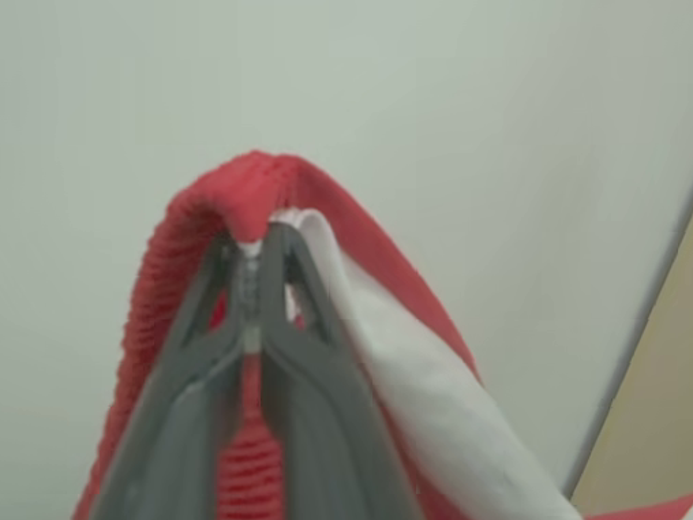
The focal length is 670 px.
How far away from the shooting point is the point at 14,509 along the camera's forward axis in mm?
597

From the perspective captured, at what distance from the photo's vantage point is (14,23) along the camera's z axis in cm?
42.1

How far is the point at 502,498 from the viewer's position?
0.153m

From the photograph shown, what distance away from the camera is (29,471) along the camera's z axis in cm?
59.1

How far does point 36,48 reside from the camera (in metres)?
0.432
